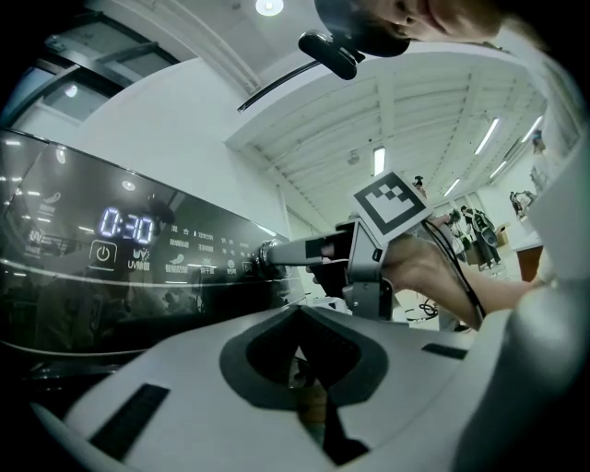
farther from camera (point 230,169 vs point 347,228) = Point 230,169.
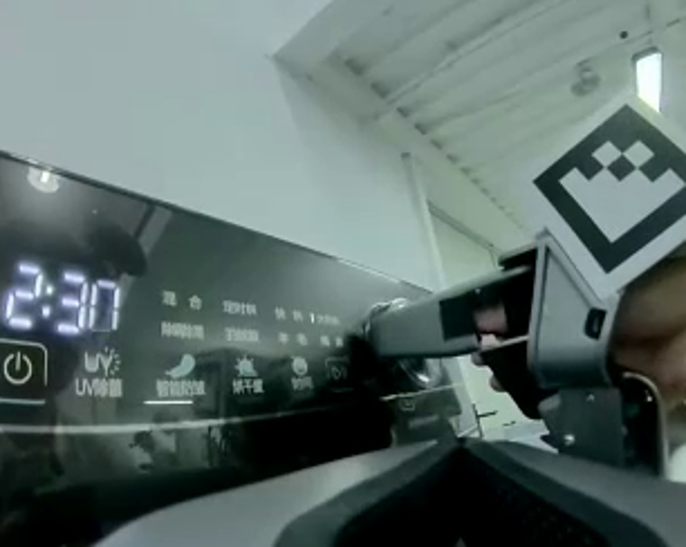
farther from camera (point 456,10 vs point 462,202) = Point 462,202.
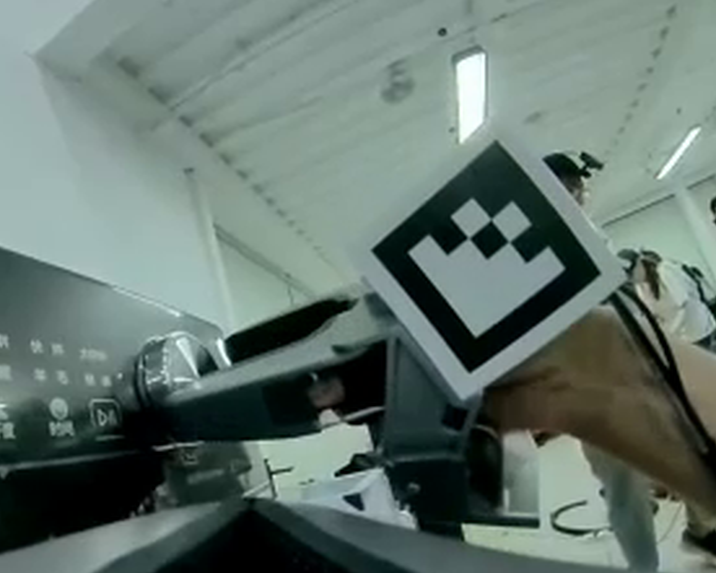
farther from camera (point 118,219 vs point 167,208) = Point 167,208.
